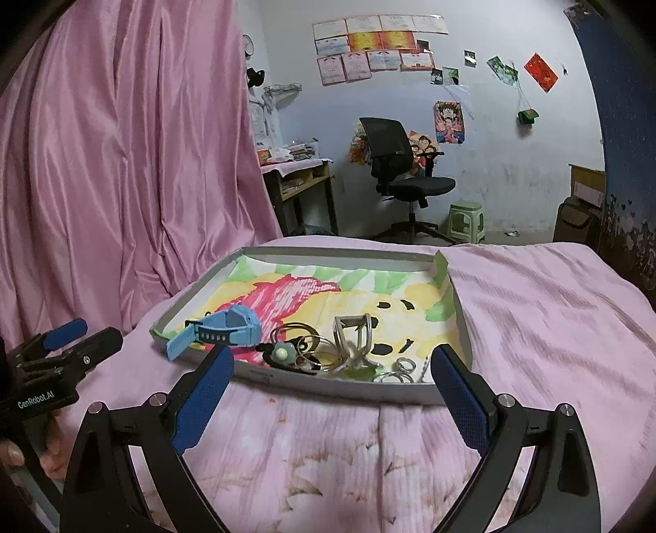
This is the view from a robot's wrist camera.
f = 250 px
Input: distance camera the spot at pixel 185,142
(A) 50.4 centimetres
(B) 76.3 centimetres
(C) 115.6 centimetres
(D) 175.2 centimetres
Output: (B)
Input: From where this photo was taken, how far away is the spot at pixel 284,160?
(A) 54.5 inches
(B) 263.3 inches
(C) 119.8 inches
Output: (A)
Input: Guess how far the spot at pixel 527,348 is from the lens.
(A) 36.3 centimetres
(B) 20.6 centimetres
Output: (B)
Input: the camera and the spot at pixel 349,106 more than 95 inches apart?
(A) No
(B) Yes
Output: (A)
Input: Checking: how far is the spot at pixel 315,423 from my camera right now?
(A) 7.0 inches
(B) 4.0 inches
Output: (A)
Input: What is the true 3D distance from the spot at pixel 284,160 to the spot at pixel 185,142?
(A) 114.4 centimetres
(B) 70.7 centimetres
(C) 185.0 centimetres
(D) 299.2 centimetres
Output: (B)
